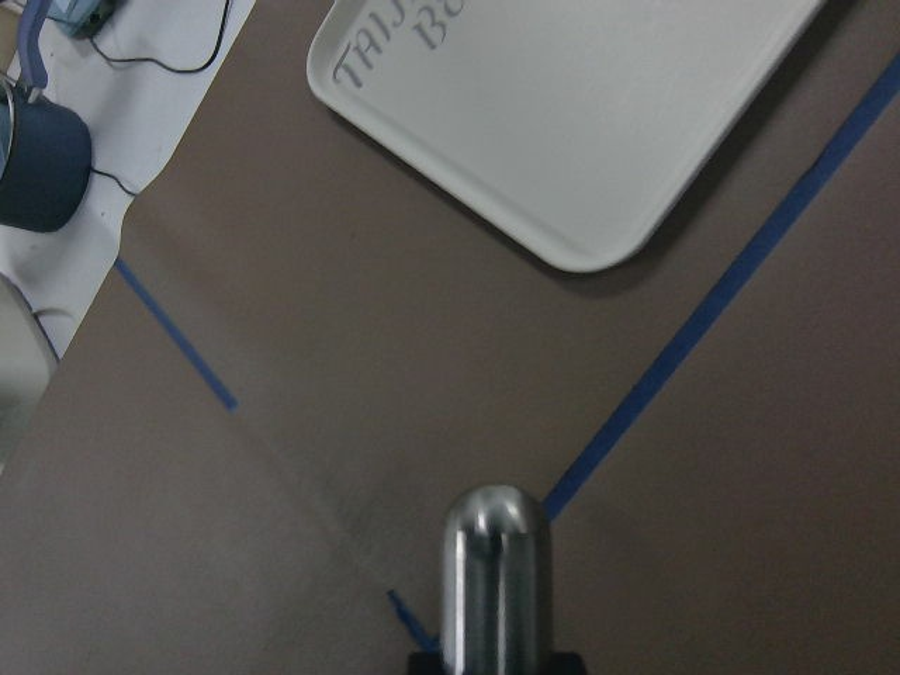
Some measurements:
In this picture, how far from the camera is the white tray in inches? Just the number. 13.3
